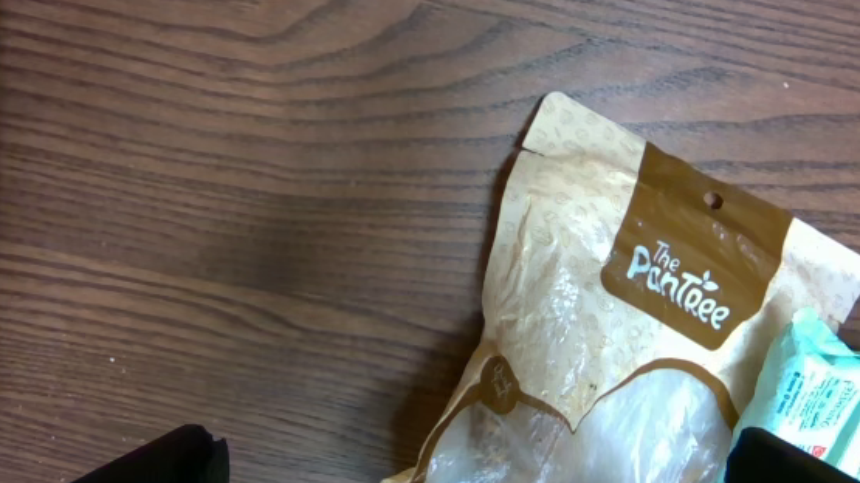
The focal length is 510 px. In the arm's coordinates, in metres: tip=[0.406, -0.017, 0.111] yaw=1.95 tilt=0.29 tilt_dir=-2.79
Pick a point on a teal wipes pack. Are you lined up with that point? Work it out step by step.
Teal wipes pack: at (857, 406)
Going straight down, the gripper lands at: (454, 313)
Error right in the picture ≈ 0.148 m
Error up in the picture ≈ -0.025 m
Picture right, in the arm's axes = (cos(yaw), sin(yaw)) = (cos(1.95), sin(1.95)) = (-0.370, 0.929)
Picture up, in the arm's axes = (-sin(yaw), cos(yaw)) = (-0.929, -0.370)
Move = error right × picture right + error up × picture up = 0.148 × (-0.370, 0.929) + (-0.025) × (-0.929, -0.370) = (-0.032, 0.147) m
Target = tip + move = (0.406, -0.017) + (-0.032, 0.147) = (0.374, 0.130) m
Length of the move = √((-0.032)² + 0.147²) = 0.150 m
Lined up (within 0.02 m)? 0.150 ≥ 0.02, so no
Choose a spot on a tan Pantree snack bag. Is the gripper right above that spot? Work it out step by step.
Tan Pantree snack bag: at (654, 271)
Going straight down, the gripper lands at: (454, 313)
Error right in the picture ≈ 0.073 m
Error up in the picture ≈ 0.023 m
Picture right, in the arm's axes = (cos(yaw), sin(yaw)) = (cos(1.95), sin(1.95)) = (-0.370, 0.929)
Picture up, in the arm's axes = (-sin(yaw), cos(yaw)) = (-0.929, -0.370)
Move = error right × picture right + error up × picture up = 0.073 × (-0.370, 0.929) + 0.023 × (-0.929, -0.370) = (-0.048, 0.059) m
Target = tip + move = (0.406, -0.017) + (-0.048, 0.059) = (0.358, 0.042) m
Length of the move = √((-0.048)² + 0.059²) = 0.076 m
Lined up (within 0.02 m)? 0.076 ≥ 0.02, so no
